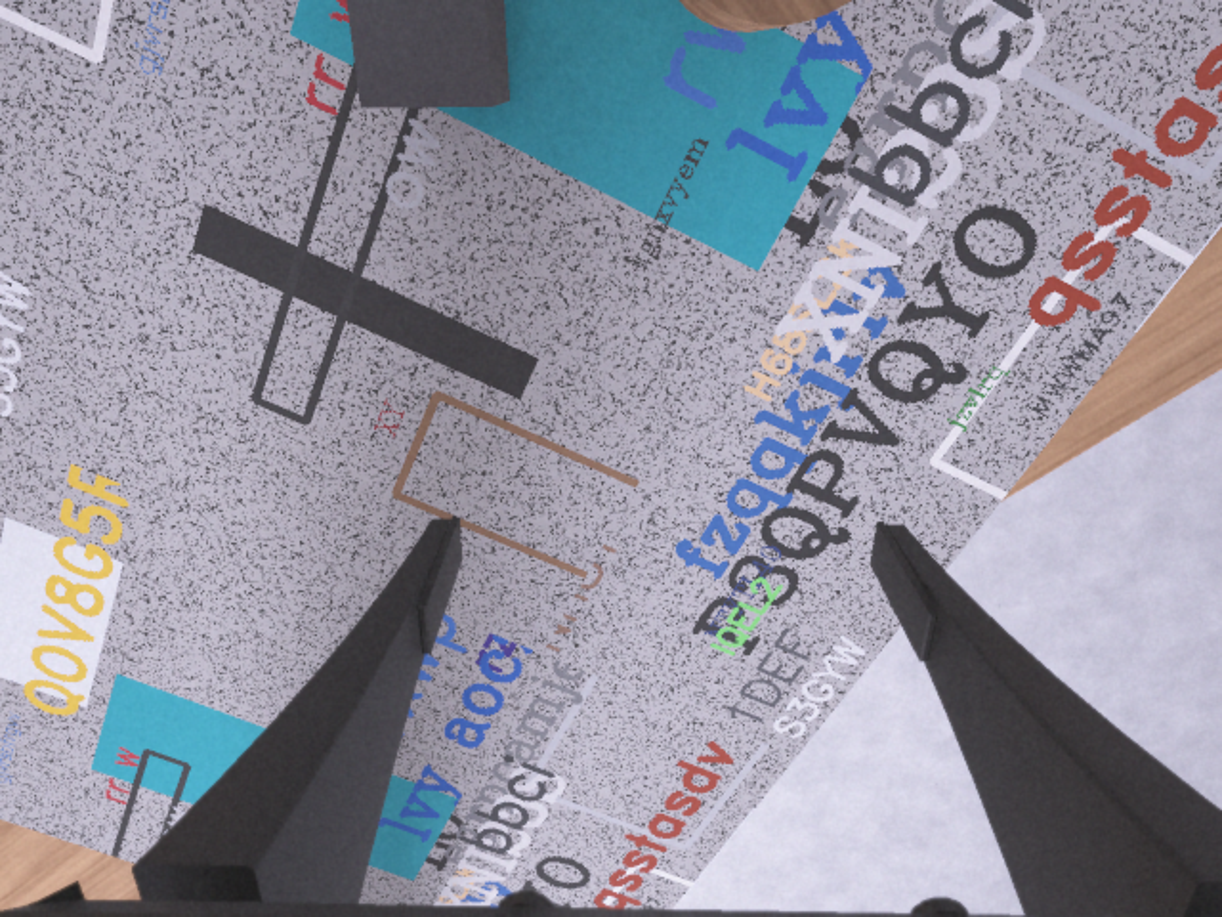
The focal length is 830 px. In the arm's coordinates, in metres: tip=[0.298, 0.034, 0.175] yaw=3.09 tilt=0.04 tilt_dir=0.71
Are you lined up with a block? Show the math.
Block: pixel (430, 52)
Going straight down, the gripper lands at: (660, 375)
Error right in the picture ≈ -0.054 m
Error up in the picture ≈ 0.085 m
Picture right, in the arm's axes = (cos(yaw), sin(yaw)) = (cos(3.09), sin(3.09)) = (-0.999, 0.052)
Picture up, in the arm's axes = (-sin(yaw), cos(yaw)) = (-0.052, -0.999)
Move = error right · picture right + error up · picture up = -0.054 · (-0.999, 0.052) + 0.085 · (-0.052, -0.999) = (0.050, -0.088) m
Target = tip + move = (0.298, 0.034) + (0.050, -0.088) = (0.348, -0.054) m
Distance to move = √(0.050² + (-0.088)²) = 0.101 m
Lined up (within 0.02 m)? 0.101 ≥ 0.02, so no
